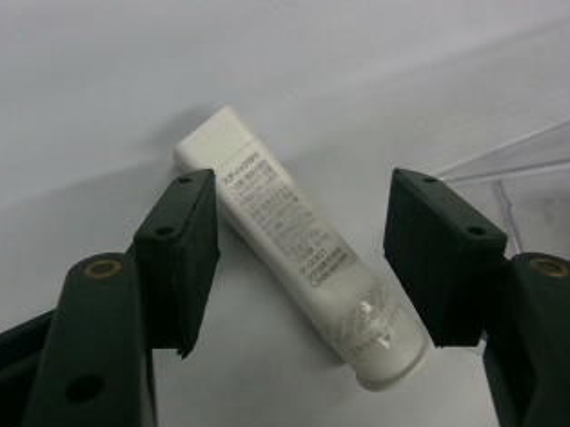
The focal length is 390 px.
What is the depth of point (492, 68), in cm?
14.8
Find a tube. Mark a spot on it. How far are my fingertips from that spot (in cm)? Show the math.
Where the fingertips would meet: pixel (311, 240), depth ~ 11.2 cm
Tube: pixel (304, 246), depth ~ 10.3 cm
Ahead = object depth - fingertip depth = 10.3 - 11.2 = -0.9 cm
Right of the fingertips ~ -0.3 cm
Down from the fingertips ~ 0.1 cm
Total distance = sqrt(ahead**2 + right**2 + down**2) = sqrt((-0.9)**2 + (-0.3)**2 + 0.1**2) = 1.0 cm
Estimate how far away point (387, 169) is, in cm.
13.5
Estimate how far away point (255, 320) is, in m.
0.12
